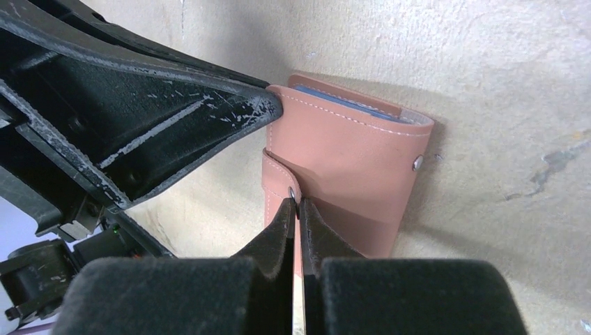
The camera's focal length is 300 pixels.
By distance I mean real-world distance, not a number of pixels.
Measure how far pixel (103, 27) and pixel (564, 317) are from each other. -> About 210mm.
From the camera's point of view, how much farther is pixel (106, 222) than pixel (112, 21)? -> 232mm more distance.
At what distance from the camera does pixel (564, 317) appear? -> 113mm or so.
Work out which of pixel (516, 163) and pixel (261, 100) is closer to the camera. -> Looks like pixel (516, 163).
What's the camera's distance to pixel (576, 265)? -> It's about 104mm away.
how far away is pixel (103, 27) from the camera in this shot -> That's 119mm.
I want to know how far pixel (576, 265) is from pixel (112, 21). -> Somewhere around 331mm.
